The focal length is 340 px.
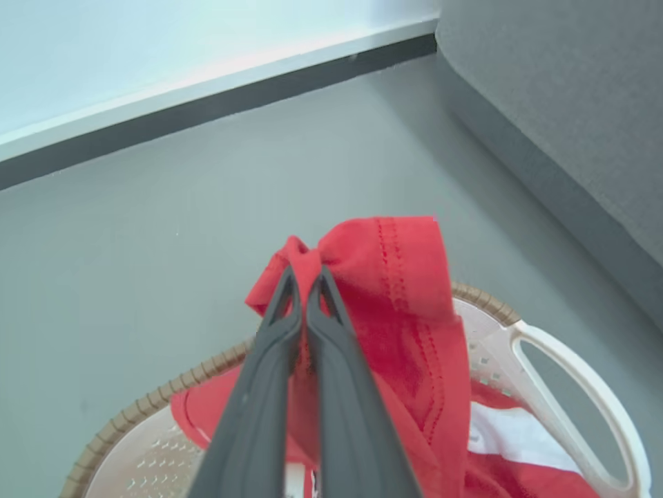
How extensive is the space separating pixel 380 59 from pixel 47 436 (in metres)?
0.660

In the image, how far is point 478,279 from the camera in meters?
0.409

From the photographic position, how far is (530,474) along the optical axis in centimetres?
22.1

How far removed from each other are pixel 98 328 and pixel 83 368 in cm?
4.3

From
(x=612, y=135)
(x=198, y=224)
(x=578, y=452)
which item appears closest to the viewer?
(x=578, y=452)

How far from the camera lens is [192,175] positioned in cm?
43.7

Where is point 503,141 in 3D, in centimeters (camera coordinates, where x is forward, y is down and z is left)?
(41.1, -12.7, -20.3)

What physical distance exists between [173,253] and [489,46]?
419 mm

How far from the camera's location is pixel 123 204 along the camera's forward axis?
0.404 metres

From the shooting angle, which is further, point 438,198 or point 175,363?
point 438,198

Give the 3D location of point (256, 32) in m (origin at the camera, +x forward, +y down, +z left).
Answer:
(0.425, -0.278, 0.095)

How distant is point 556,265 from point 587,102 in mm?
198

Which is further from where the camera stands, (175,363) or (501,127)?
(501,127)

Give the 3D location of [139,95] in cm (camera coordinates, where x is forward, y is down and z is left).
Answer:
(40.3, -19.5, 24.1)

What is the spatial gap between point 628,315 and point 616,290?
0.032 m

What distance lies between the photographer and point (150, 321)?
1.113 feet

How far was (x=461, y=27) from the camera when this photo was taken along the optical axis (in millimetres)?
392

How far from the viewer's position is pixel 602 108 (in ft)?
0.997

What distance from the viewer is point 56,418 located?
0.282 metres

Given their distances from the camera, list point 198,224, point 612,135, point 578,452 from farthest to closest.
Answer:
point 198,224 → point 612,135 → point 578,452

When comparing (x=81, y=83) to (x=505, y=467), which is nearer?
(x=505, y=467)

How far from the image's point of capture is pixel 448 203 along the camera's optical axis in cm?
46.0

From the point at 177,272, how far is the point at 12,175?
0.269 m
